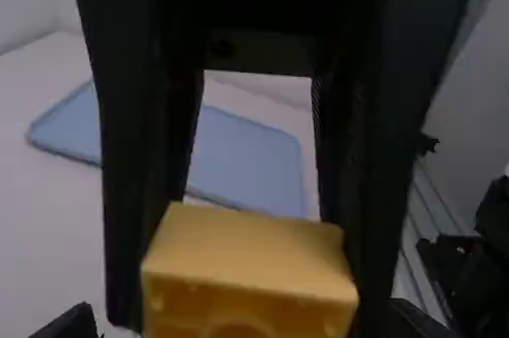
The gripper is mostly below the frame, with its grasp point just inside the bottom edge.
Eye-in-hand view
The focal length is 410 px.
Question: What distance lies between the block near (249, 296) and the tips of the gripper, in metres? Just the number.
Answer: 0.040

